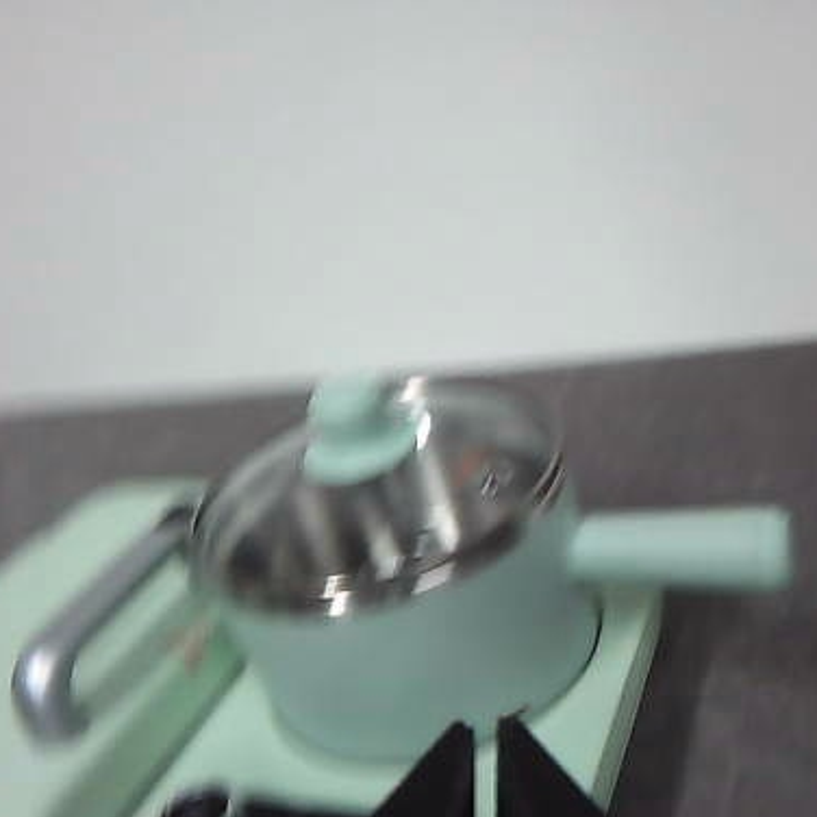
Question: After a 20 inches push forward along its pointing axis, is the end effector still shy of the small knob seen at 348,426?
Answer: nope

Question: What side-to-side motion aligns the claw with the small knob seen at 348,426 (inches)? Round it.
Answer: 2 inches left, more or less.

